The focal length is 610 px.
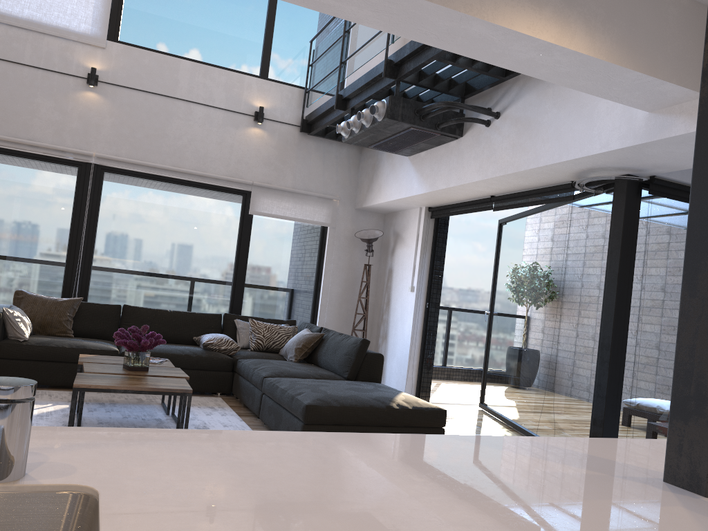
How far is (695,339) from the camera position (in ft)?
4.00

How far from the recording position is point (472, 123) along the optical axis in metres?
5.09

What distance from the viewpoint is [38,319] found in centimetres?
532

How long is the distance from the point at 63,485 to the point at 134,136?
6.00 m

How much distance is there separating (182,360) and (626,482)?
4.59 m

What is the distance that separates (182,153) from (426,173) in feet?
8.63

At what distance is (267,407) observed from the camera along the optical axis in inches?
173

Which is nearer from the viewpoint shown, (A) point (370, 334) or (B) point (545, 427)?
(B) point (545, 427)

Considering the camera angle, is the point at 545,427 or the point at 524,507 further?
the point at 545,427

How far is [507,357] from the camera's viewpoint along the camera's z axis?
6.02m

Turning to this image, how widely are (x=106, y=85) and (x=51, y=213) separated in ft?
4.59

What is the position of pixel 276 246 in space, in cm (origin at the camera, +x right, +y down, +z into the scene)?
(-88, -32, 698)

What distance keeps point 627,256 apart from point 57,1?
5.69 metres

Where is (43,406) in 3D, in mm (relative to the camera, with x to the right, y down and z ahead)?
(-2163, 918, 4267)

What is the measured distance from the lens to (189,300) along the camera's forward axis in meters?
6.60

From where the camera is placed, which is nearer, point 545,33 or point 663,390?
point 545,33

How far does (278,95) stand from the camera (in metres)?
6.88

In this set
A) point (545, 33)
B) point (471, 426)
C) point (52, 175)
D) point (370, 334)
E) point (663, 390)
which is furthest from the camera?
point (370, 334)

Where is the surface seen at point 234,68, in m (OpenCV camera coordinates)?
(-1.32, -2.28, 6.75)

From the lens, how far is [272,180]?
6.86m

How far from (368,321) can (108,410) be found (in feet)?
11.6

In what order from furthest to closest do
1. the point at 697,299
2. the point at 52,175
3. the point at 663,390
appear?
1. the point at 52,175
2. the point at 663,390
3. the point at 697,299

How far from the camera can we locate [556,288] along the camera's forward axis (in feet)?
16.7
